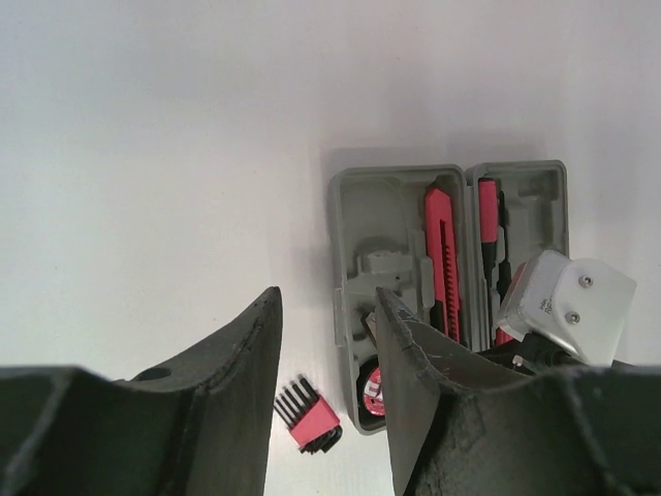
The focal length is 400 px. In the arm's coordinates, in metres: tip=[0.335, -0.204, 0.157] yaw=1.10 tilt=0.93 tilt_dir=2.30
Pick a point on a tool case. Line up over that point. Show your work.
Tool case: pixel (377, 202)
Where the gripper would land: (240, 270)
Error right in the picture ~ 0.106 m
Error up in the picture ~ 0.050 m
Picture right, in the arm's axes = (cos(yaw), sin(yaw)) = (cos(1.10), sin(1.10)) = (0.454, 0.891)
Picture up, in the arm's axes = (-sin(yaw), cos(yaw)) = (-0.891, 0.454)
Move = error right * picture right + error up * picture up = 0.106 * (0.454, 0.891) + 0.050 * (-0.891, 0.454) = (0.004, 0.117) m
New position = tip + move = (0.335, -0.204) + (0.004, 0.117) = (0.339, -0.087) m
Length of the move = sqrt(0.004**2 + 0.117**2) = 0.117 m
Lined up before the move (within 0.02 m)? 0.117 >= 0.02, so no
